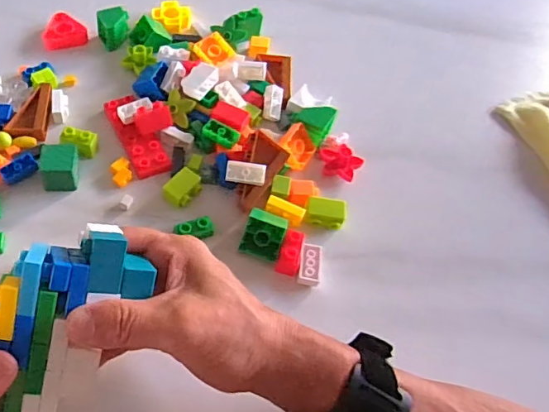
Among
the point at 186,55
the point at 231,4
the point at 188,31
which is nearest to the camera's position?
the point at 186,55

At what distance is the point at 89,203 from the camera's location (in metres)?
0.409

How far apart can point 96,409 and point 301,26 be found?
488 millimetres

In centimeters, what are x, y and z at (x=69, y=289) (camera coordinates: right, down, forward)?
(-11.2, 4.6, 25.5)

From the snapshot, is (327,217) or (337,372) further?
(327,217)

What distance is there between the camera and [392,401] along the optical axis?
0.297m

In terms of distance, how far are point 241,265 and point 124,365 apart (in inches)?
4.90

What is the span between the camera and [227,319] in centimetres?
27.1

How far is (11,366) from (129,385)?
4.25 inches

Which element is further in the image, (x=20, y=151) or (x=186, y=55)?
(x=186, y=55)

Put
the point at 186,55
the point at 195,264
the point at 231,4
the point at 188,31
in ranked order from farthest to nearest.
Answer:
the point at 231,4
the point at 188,31
the point at 186,55
the point at 195,264

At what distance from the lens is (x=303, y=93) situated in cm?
51.2

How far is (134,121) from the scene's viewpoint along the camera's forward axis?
449 millimetres

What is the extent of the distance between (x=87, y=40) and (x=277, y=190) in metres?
0.278

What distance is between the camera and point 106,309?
0.254m

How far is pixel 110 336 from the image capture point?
251mm

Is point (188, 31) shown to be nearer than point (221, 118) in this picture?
No

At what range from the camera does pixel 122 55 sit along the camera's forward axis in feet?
1.693

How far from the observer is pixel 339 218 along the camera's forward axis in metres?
0.436

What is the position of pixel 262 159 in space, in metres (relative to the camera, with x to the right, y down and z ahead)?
(-0.012, -0.040, 0.436)

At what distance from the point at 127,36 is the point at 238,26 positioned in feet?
0.403

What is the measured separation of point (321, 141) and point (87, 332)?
11.84 inches

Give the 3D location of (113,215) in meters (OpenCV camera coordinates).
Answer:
(-0.138, 0.008, 0.409)
